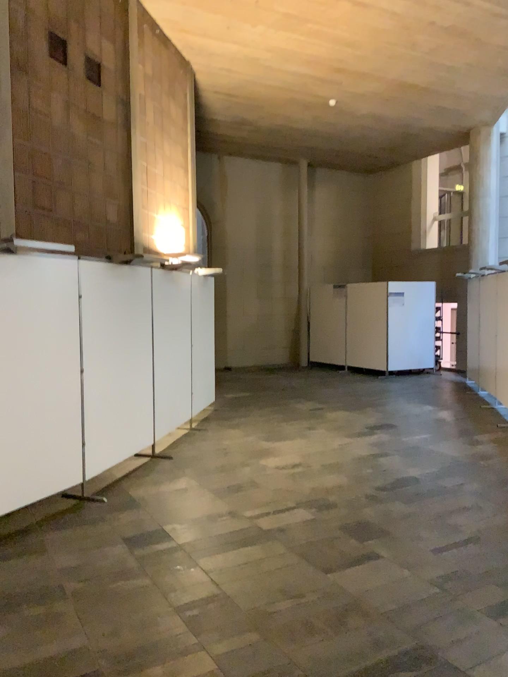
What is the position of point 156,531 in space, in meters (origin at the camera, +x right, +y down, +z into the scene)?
(-0.65, 1.34, 3.76)

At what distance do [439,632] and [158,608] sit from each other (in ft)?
4.51

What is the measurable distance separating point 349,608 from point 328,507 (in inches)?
51.1

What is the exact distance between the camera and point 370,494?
4.41m

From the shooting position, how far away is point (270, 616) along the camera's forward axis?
280 cm

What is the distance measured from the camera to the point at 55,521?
393cm

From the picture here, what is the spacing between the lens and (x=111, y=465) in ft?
16.2

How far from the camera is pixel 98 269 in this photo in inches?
187

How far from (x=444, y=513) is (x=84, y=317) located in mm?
3137

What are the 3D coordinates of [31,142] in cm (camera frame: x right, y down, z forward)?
(-171, -146, 435)

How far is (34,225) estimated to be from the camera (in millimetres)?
4387

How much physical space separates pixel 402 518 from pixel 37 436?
8.84 ft

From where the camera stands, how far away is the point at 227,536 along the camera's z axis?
145 inches

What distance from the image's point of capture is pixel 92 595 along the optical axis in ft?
9.82

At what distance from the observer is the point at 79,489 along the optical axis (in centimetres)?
449

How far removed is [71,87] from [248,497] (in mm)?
3784

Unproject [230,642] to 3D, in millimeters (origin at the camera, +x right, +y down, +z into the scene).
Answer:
(-105, 1434, 2586)
